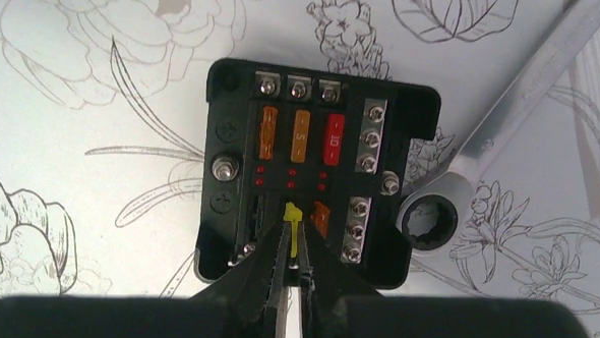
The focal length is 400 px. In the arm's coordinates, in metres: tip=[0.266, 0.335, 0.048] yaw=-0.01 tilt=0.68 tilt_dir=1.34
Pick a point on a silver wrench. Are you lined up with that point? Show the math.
Silver wrench: at (451, 188)
Going straight down, the gripper lands at: (282, 227)
Error right in the picture ≈ 0.083 m
Error up in the picture ≈ 0.006 m
Picture right, in the arm's axes = (cos(yaw), sin(yaw)) = (cos(-0.01), sin(-0.01)) = (1.000, -0.010)
Picture up, in the arm's axes = (-sin(yaw), cos(yaw)) = (0.010, 1.000)
Move = error right × picture right + error up × picture up = 0.083 × (1.000, -0.010) + 0.006 × (0.010, 1.000) = (0.083, 0.005) m
Goal = tip + move = (0.266, 0.335) + (0.083, 0.005) = (0.349, 0.340) m
Distance to move = √(0.083² + 0.005²) = 0.083 m
Lined up (within 0.02 m)? 0.083 ≥ 0.02, so no
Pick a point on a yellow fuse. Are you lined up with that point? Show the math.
Yellow fuse: at (301, 120)
Going straight down, the gripper lands at: (282, 227)
Error right in the picture ≈ 0.010 m
Error up in the picture ≈ 0.039 m
Picture right, in the arm's axes = (cos(yaw), sin(yaw)) = (cos(-0.01), sin(-0.01)) = (1.000, -0.010)
Picture up, in the arm's axes = (-sin(yaw), cos(yaw)) = (0.010, 1.000)
Move = error right × picture right + error up × picture up = 0.010 × (1.000, -0.010) + 0.039 × (0.010, 1.000) = (0.010, 0.039) m
Goal = tip + move = (0.266, 0.335) + (0.010, 0.039) = (0.276, 0.374) m
Distance to move = √(0.010² + 0.039²) = 0.040 m
Lined up (within 0.02 m)? 0.040 ≥ 0.02, so no
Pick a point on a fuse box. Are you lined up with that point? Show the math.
Fuse box: at (314, 138)
Going straight down, the gripper lands at: (282, 227)
Error right in the picture ≈ 0.015 m
Error up in the picture ≈ 0.032 m
Picture right, in the arm's axes = (cos(yaw), sin(yaw)) = (cos(-0.01), sin(-0.01)) = (1.000, -0.010)
Picture up, in the arm's axes = (-sin(yaw), cos(yaw)) = (0.010, 1.000)
Move = error right × picture right + error up × picture up = 0.015 × (1.000, -0.010) + 0.032 × (0.010, 1.000) = (0.015, 0.032) m
Goal = tip + move = (0.266, 0.335) + (0.015, 0.032) = (0.281, 0.367) m
Distance to move = √(0.015² + 0.032²) = 0.035 m
Lined up (within 0.02 m)? 0.035 ≥ 0.02, so no
